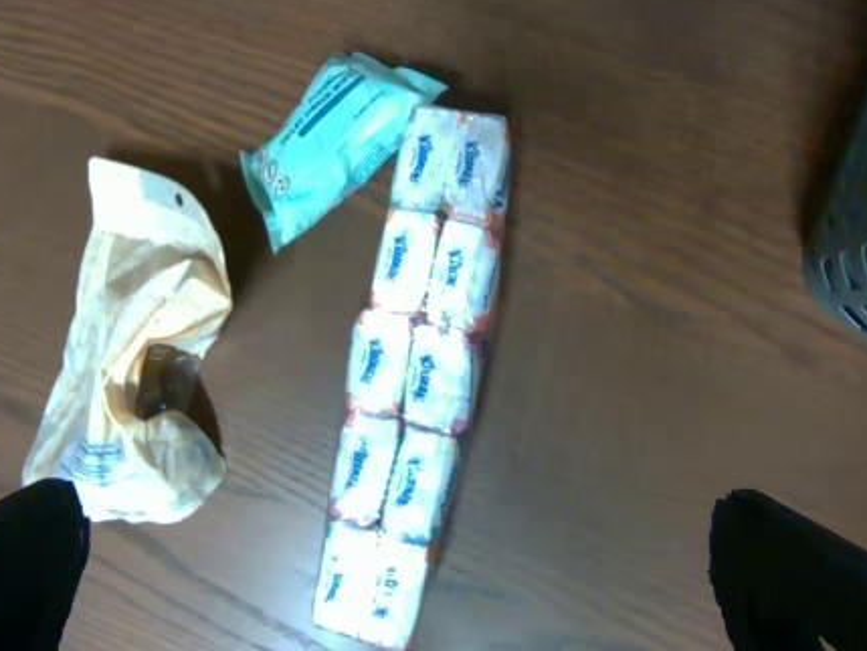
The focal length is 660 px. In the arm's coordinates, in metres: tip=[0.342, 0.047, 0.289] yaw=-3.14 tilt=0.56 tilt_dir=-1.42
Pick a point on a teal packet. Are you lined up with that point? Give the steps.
Teal packet: pixel (340, 136)
Spot straight below the gripper: (434, 400)
Offset right in the picture: about -0.054 m
Offset up in the picture: about 0.144 m
Picture right, in the arm's axes = (cos(yaw), sin(yaw)) = (cos(-3.14), sin(-3.14)) = (-1.000, -0.002)
Picture up, in the arm's axes = (-sin(yaw), cos(yaw)) = (0.002, -1.000)
Move = offset right * picture right + offset up * picture up = -0.054 * (-1.000, -0.002) + 0.144 * (0.002, -1.000) = (0.054, -0.144) m
Goal = tip + move = (0.342, 0.047) + (0.054, -0.144) = (0.396, -0.097) m
Length of the move = sqrt(0.054^2 + (-0.144)^2) = 0.154 m
Lined up (within 0.02 m)? 0.154 >= 0.02, so no
